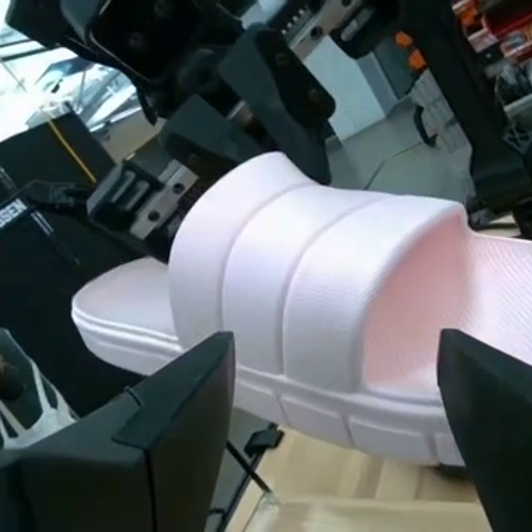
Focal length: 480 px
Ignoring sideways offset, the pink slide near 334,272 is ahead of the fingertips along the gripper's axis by 33 mm.
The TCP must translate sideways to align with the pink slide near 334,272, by 3 mm to the right.
